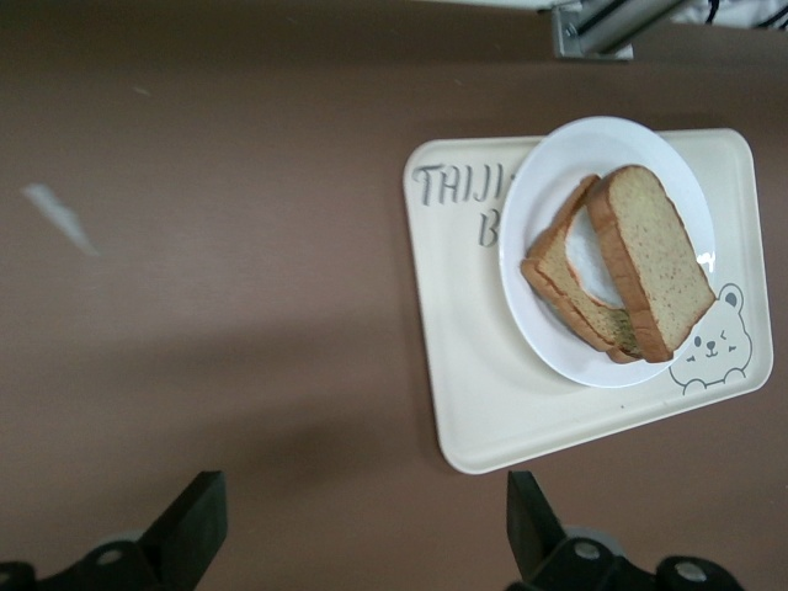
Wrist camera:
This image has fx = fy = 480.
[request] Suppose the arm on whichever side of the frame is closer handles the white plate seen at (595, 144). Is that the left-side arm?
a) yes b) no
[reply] b
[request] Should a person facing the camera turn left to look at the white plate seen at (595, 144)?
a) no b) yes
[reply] b
